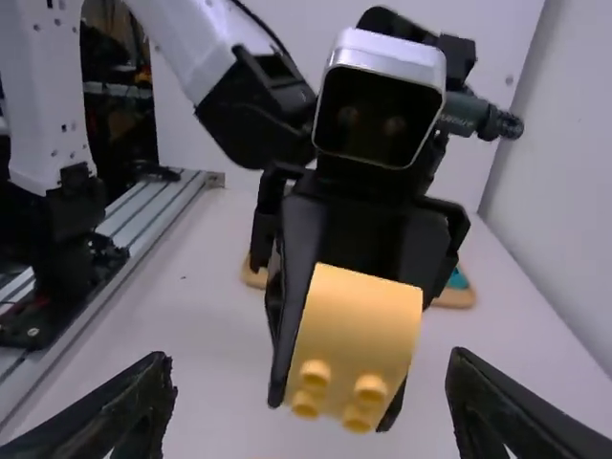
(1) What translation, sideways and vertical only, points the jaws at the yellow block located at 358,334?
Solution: 1.3 cm to the right, 0.3 cm up
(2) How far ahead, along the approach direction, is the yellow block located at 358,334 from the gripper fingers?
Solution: 1.1 cm
